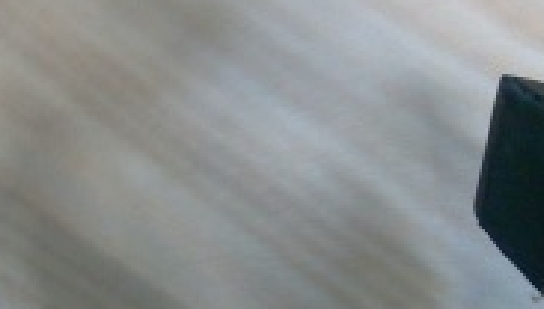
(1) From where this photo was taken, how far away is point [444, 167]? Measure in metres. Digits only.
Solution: 0.126
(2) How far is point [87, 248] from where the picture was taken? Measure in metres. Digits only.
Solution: 0.113
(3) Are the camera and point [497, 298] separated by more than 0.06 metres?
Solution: Yes.
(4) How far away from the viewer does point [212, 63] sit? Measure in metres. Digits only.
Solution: 0.128
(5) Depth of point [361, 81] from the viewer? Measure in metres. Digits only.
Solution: 0.130
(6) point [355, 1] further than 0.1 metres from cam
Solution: Yes.
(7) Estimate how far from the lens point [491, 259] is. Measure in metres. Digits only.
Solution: 0.121
